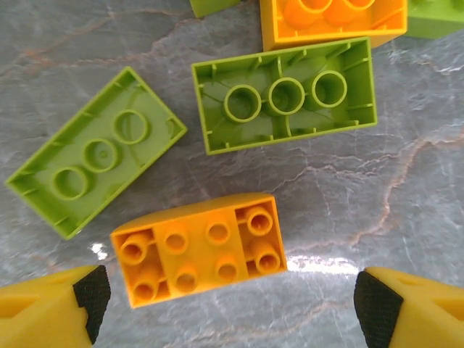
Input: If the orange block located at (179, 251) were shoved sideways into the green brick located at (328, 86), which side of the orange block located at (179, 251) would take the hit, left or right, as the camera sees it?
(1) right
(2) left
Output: 1
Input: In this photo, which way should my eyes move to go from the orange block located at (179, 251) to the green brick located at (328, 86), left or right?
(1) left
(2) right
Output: 2
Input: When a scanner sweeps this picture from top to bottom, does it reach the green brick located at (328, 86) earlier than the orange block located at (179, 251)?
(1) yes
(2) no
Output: 1
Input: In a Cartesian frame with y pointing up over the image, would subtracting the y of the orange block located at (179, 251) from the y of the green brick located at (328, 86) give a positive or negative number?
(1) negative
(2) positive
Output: 2
